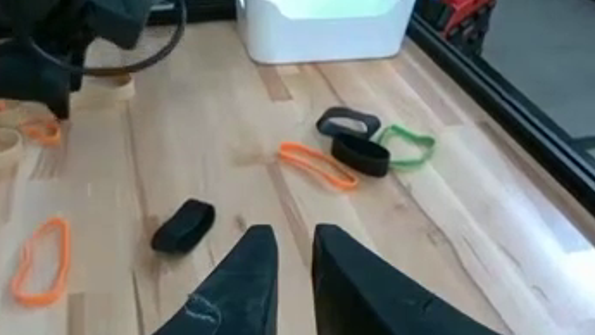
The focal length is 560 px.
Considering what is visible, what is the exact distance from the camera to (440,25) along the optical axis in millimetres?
2002

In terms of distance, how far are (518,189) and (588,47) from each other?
2597 mm

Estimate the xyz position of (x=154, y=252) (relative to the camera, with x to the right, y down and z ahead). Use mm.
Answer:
(-104, 61, 396)

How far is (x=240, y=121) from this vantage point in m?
0.53

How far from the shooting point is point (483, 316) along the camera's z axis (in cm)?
37.7

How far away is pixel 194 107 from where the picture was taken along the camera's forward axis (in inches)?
21.48

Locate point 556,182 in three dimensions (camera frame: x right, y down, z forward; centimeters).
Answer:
(21.9, 1.2, 49.5)

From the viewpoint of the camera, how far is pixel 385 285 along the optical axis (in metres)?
0.08

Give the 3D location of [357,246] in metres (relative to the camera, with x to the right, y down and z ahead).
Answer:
(0.010, 0.013, 0.096)

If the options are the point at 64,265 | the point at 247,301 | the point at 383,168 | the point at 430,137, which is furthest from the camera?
the point at 430,137

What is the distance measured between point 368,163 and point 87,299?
24.7 cm

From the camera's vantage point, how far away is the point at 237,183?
46.1cm

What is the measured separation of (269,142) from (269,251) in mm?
421

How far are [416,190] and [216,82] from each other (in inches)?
9.56

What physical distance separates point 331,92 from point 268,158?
133 millimetres

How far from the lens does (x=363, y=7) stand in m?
0.72

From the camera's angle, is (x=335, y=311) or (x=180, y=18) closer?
(x=335, y=311)

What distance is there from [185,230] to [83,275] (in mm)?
76

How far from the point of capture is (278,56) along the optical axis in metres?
0.62

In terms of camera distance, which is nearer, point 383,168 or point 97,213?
point 97,213

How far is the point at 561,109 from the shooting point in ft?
7.43

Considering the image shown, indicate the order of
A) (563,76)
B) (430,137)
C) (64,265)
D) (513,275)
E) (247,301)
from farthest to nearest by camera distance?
(563,76) → (430,137) → (513,275) → (64,265) → (247,301)
